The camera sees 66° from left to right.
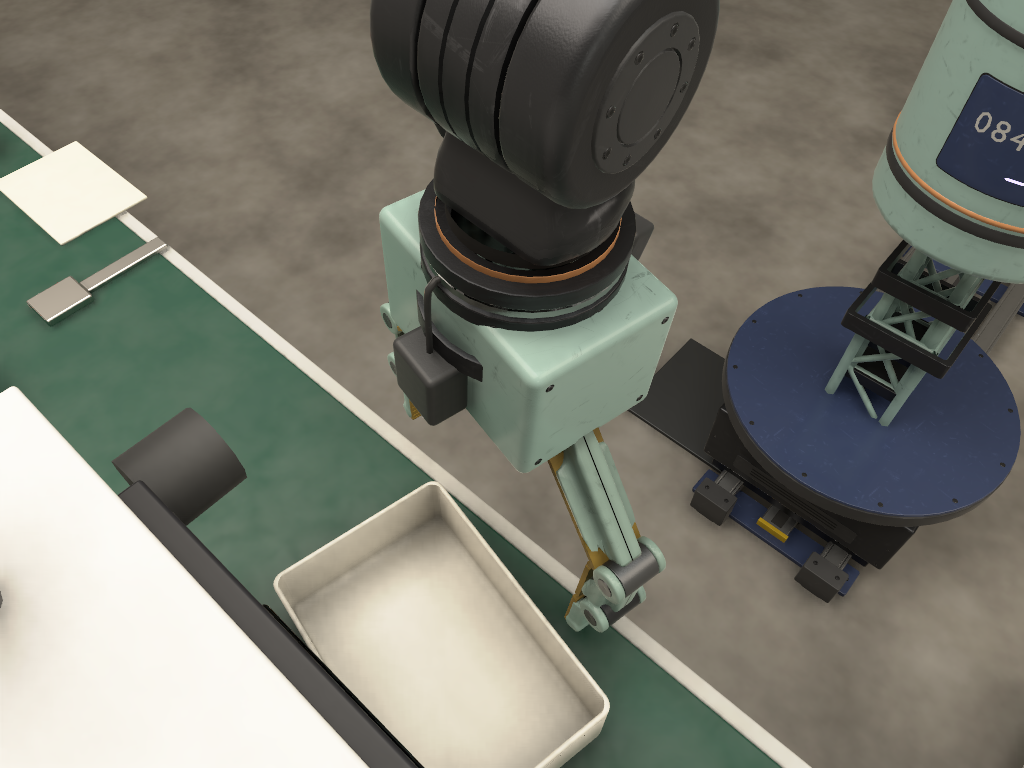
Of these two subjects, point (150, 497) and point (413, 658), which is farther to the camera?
point (413, 658)

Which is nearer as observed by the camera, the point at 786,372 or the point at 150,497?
the point at 150,497

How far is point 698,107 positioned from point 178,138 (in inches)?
58.54

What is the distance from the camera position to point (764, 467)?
129.9cm

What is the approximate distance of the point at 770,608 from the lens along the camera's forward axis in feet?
4.563

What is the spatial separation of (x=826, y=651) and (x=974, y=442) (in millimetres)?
429

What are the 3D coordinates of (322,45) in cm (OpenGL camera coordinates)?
(-60.0, 107.2, -248.3)

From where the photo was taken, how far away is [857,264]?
191.0 cm

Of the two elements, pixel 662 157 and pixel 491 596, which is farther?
pixel 662 157

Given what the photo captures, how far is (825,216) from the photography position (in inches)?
79.28

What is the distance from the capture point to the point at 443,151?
300 millimetres

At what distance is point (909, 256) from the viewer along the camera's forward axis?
73.64 inches

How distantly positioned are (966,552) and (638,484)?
61.3 cm

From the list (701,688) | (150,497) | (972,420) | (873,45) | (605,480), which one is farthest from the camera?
(873,45)

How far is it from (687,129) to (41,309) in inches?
75.88

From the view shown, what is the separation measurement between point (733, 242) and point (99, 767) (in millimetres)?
1915

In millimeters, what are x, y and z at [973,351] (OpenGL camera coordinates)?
(830, 58, -1411)

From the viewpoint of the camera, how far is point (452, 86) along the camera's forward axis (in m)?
0.239

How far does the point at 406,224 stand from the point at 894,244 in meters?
1.914

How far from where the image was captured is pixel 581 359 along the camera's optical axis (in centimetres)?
31.0

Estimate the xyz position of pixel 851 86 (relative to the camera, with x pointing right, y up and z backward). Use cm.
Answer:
(102.4, 89.7, -236.5)

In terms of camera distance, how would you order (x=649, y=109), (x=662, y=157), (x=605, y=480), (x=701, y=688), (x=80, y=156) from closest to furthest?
(x=649, y=109), (x=605, y=480), (x=701, y=688), (x=80, y=156), (x=662, y=157)

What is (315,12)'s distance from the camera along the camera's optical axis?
8.541 ft
